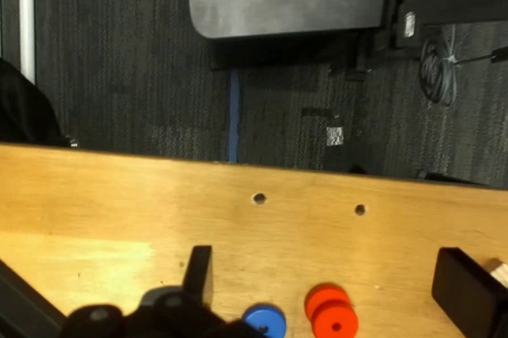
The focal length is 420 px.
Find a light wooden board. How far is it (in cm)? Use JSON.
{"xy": [93, 219], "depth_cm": 32.0}
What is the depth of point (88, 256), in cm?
32.7
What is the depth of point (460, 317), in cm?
14.2
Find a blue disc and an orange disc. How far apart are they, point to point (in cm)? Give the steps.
Blue disc: pixel (264, 317), depth ~ 32.8 cm
Orange disc: pixel (334, 323), depth ~ 32.7 cm
Difference in the image plane ~ 5.5 cm
Depth difference = 32.8 - 32.7 = 0.1 cm
Straight-line distance = sqrt(difference in the image plane**2 + depth difference**2) = sqrt(5.5**2 + 0.1**2) = 5.5 cm
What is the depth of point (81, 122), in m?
1.150
